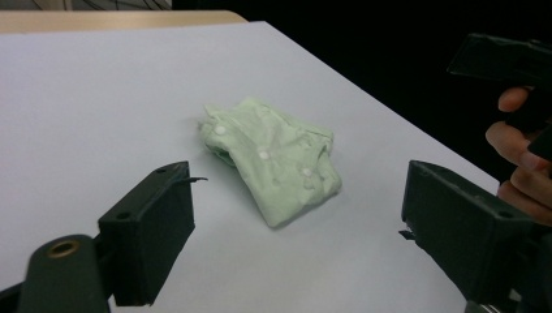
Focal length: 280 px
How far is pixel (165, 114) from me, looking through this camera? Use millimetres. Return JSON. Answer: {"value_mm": 299}
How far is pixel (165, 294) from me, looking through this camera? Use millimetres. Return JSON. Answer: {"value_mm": 182}
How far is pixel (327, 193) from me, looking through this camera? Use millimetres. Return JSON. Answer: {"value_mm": 274}
